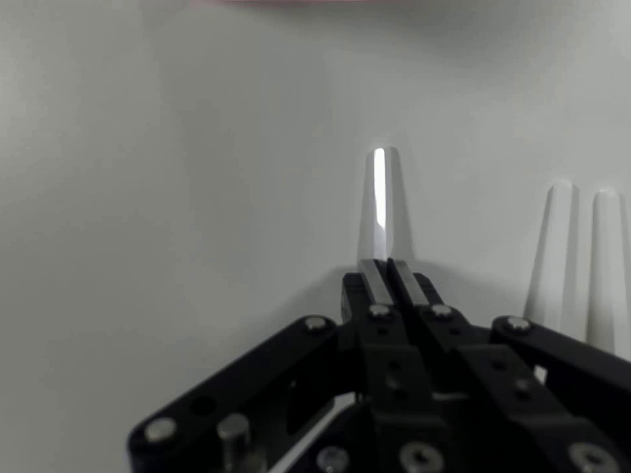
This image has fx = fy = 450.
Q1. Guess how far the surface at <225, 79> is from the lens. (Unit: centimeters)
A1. 16.8 centimeters.

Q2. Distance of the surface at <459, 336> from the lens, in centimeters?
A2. It's roughly 11.7 centimeters from the lens.

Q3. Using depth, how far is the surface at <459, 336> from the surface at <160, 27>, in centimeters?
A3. 14.9 centimeters

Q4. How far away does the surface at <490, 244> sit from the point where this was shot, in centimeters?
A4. Roughly 17.1 centimeters from the viewpoint.

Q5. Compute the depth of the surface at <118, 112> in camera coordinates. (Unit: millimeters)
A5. Around 172 millimeters.

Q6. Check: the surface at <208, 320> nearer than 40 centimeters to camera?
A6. yes

